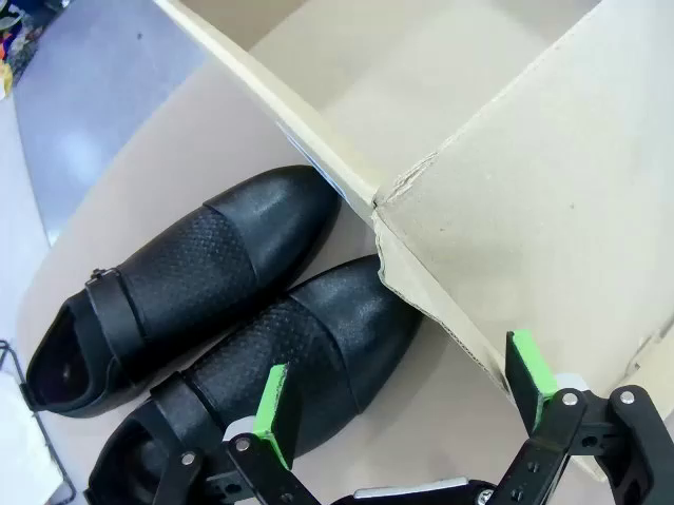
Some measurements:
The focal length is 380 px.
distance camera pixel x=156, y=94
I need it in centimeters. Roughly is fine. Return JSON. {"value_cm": 145}
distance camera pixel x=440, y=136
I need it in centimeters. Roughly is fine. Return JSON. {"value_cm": 24}
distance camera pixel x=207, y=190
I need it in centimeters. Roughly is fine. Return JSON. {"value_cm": 28}
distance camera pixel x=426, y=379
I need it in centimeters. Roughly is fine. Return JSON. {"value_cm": 23}
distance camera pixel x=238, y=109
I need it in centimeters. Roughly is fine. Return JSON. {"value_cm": 28}
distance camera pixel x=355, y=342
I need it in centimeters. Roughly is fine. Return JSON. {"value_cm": 21}
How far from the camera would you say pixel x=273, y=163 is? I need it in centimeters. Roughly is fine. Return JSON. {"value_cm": 27}
